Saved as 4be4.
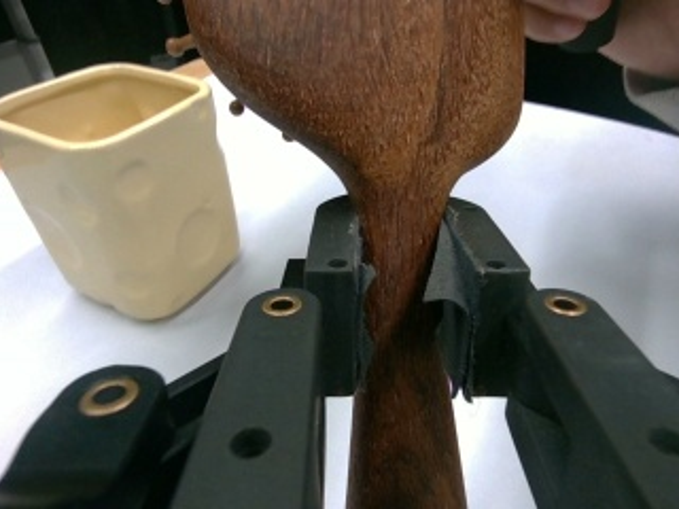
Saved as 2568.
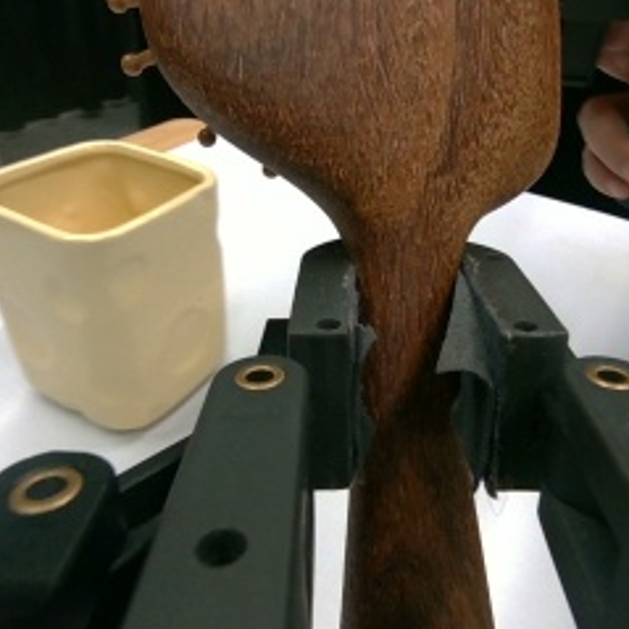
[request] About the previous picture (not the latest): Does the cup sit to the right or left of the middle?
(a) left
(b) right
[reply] (a)
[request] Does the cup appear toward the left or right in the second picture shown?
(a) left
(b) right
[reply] (a)
